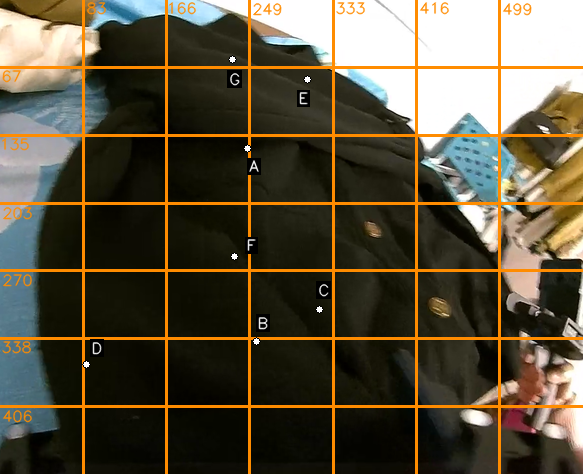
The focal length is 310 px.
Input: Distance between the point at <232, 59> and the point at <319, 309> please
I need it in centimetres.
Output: About 14.6 cm
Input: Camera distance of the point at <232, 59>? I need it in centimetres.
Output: About 15.8 cm
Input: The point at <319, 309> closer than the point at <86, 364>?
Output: No
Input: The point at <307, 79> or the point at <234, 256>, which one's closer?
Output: The point at <234, 256>
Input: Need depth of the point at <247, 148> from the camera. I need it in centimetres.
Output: About 16.9 cm
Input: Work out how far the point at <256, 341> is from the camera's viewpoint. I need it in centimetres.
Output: About 10.2 cm
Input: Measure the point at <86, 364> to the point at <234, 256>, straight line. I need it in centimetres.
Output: About 6.9 cm
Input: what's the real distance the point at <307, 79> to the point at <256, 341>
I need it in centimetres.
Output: About 21.1 cm
